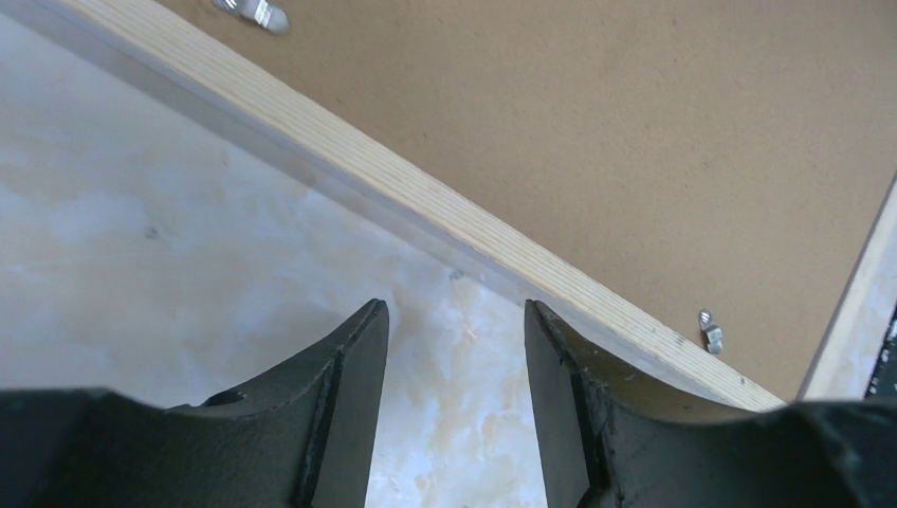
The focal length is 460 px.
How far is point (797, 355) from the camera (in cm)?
24.3
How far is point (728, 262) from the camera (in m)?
0.223
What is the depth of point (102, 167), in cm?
14.2
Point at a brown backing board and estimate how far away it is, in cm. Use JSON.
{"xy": [664, 131], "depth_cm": 20.9}
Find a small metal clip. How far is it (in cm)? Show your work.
Location: (711, 330)
Opposite edges: (704, 309), (718, 354)
Apparent size = √((718 - 704)² + (354 - 309)²) = 47 px
Actual size ≈ 2.3 cm
Distance from the camera = focal length × actual size / apparent size = 460 × 2.3 / 47 = 22.5 cm
